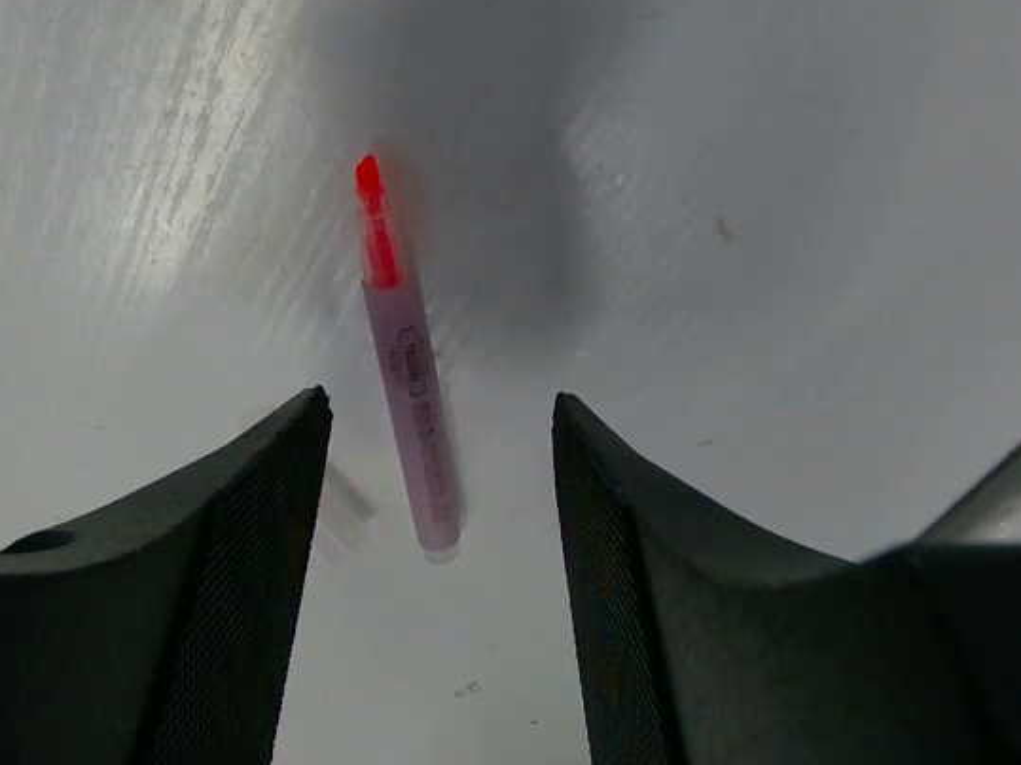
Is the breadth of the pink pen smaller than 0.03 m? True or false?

True

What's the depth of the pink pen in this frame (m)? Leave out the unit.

0.175

